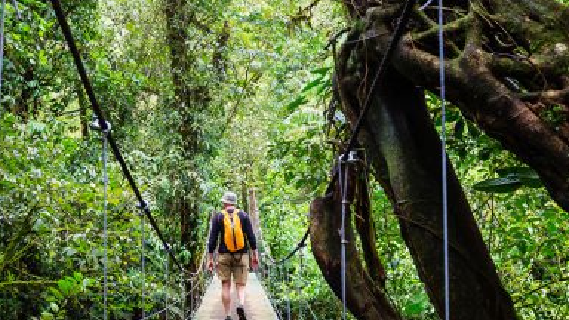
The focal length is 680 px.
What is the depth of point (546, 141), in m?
2.828
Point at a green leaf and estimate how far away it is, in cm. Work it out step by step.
Position in the image: (510, 181)
Opposite edges: (471, 187), (537, 177)
Apparent size = √((537 − 471)² + (187 − 177)²) = 67 px
Real size ≈ 33.4 cm
Distance = focal length × real size / apparent size = 680 × 33.4 / 67 = 339.0 cm
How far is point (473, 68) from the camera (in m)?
3.114
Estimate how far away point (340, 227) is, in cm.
460.4
